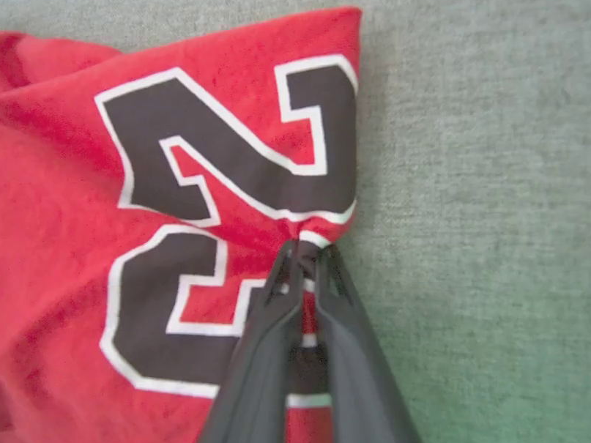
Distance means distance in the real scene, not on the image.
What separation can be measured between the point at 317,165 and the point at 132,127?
62 mm

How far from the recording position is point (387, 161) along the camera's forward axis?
0.311ft

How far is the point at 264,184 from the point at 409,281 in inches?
1.86

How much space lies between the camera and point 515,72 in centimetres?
8.4

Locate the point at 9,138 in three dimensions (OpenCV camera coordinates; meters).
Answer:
(-0.097, -0.028, 0.123)

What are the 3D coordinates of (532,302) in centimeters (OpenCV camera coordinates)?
(5.5, 1.9, 8.2)

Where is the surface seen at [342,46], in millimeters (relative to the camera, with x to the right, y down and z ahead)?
(12, -46, 92)

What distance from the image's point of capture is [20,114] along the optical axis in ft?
0.413

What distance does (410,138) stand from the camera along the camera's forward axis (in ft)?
0.305

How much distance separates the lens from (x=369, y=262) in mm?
96

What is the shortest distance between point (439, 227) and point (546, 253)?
0.081 feet

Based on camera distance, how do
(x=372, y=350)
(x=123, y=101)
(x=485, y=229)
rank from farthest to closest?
(x=123, y=101), (x=485, y=229), (x=372, y=350)

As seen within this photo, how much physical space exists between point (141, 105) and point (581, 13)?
122 mm

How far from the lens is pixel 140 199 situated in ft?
0.380

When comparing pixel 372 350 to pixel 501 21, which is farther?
pixel 501 21

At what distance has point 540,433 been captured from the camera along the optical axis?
8.2 cm

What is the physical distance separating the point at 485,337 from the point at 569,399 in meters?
0.022

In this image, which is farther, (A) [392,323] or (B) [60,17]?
(B) [60,17]

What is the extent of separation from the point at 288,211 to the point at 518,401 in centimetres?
7.3

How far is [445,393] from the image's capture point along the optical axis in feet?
0.295

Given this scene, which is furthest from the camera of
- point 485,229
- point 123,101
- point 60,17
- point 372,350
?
point 60,17

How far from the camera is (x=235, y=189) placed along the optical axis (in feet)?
0.347

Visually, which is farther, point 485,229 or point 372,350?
point 485,229
